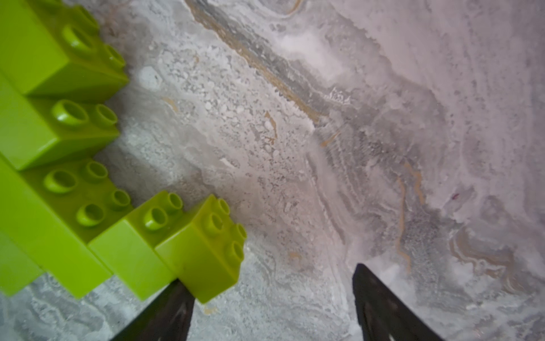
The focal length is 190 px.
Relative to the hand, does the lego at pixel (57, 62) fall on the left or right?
Left.

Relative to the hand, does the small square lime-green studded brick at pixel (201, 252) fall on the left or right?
Left.

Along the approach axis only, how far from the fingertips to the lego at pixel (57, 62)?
Approximately 0.8 cm.

